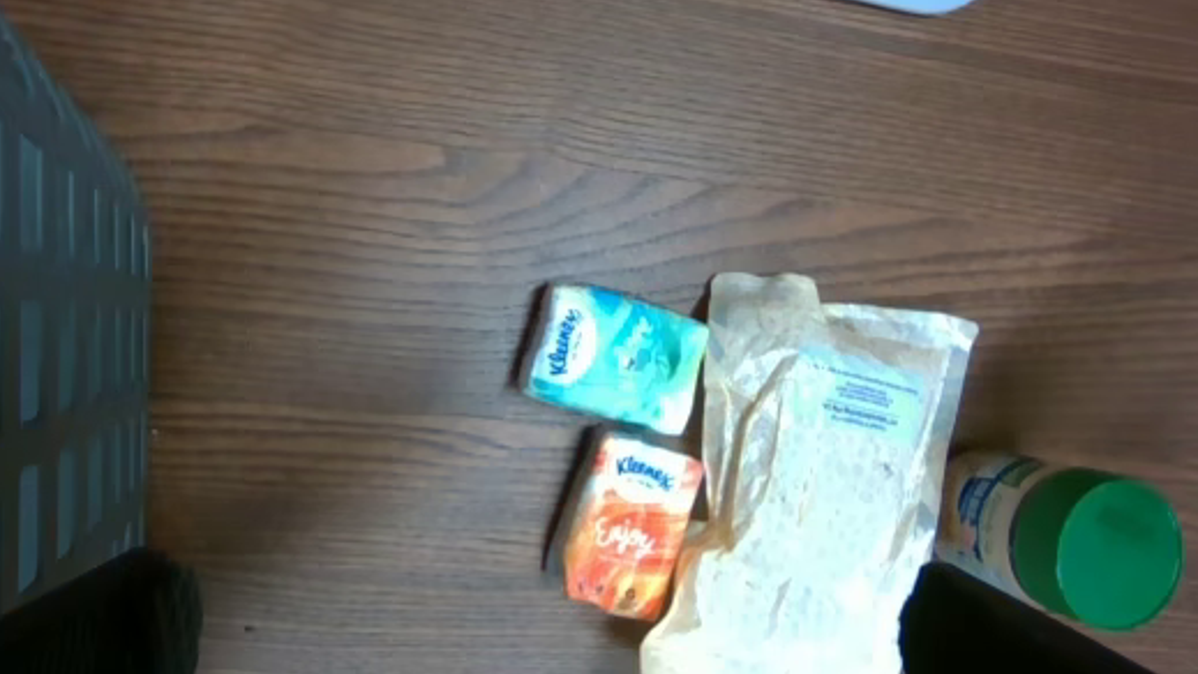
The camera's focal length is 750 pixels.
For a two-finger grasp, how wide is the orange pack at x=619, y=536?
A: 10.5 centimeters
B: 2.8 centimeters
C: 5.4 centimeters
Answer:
C
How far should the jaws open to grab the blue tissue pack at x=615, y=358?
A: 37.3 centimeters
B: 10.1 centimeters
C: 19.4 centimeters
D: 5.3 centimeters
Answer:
D
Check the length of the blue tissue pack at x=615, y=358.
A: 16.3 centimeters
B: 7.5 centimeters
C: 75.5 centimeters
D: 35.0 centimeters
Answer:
B
